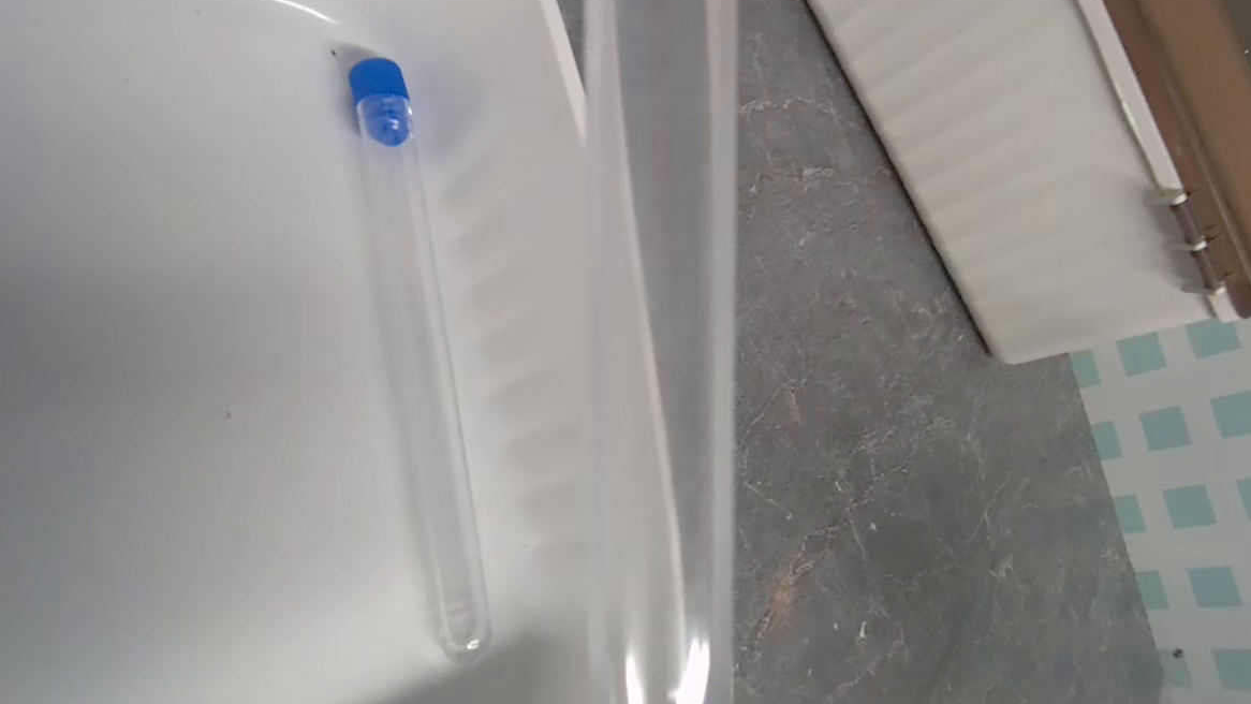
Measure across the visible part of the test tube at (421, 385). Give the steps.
Actual span ≈ 16.3 cm
Endpoints: (373, 58), (462, 657)
Span in the image = sqrt((462 - 373)^2 + (657 - 58)^2) = 606 px
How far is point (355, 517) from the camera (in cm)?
18.6
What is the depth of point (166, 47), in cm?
18.0
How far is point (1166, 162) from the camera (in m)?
0.36
